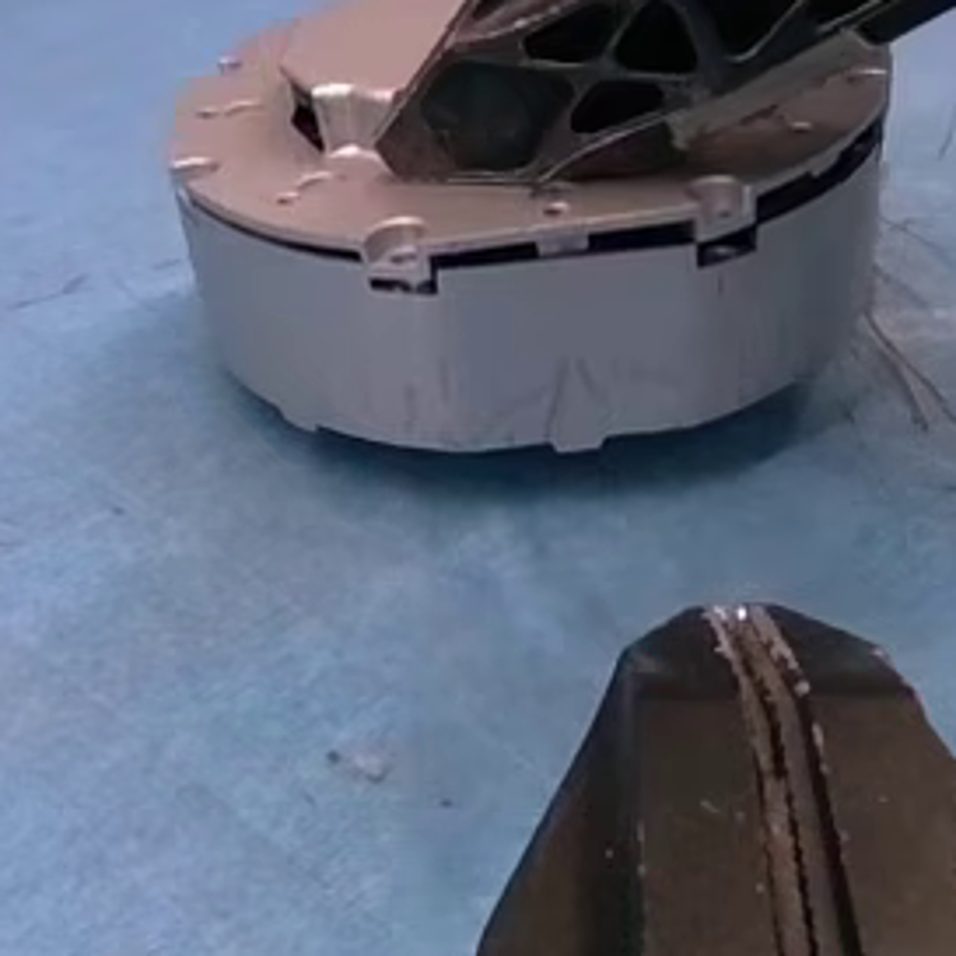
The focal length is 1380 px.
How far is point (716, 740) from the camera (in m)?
0.08
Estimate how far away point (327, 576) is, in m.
0.16
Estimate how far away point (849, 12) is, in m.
0.14
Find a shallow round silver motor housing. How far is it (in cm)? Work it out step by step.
Location: (400, 313)
Edge pixels: (176, 183), (874, 241)
Size in pixels = √((874 - 176)² + (241 - 183)²) = 700 px
Physical size ≈ 8.4 cm
Distance from the camera = focal length · physical size / size in pixels = 1380 · 8.4 / 700 = 16.6 cm
